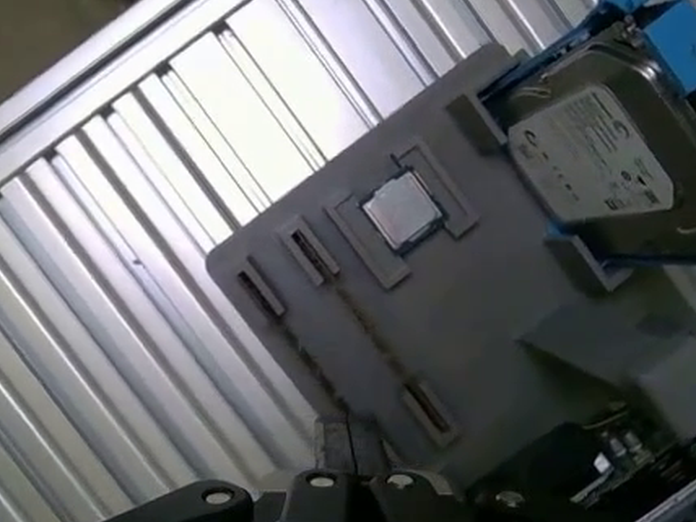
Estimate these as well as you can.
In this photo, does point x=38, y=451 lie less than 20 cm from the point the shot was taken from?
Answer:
No.
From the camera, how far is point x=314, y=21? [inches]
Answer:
14.1 in from the camera.
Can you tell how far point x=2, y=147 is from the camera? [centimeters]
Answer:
34.8 cm from the camera.
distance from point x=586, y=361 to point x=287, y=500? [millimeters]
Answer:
I'd say 214 mm.
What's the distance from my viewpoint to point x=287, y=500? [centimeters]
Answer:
The depth is 11.0 cm.
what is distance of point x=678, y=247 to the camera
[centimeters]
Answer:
I'd say 27.6 cm.
